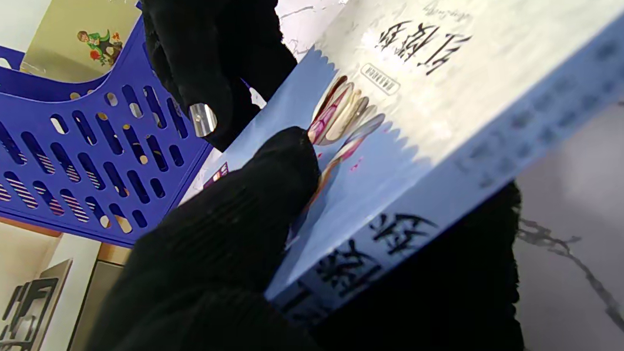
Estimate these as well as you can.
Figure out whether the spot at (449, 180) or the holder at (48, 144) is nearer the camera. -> The spot at (449, 180).
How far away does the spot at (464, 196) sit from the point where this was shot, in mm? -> 62 millimetres.
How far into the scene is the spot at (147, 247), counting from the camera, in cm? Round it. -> 6 centimetres.
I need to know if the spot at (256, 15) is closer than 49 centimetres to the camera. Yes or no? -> Yes.
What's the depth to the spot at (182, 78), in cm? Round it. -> 16 centimetres.
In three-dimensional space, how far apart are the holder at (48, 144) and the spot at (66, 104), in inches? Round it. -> 2 inches.
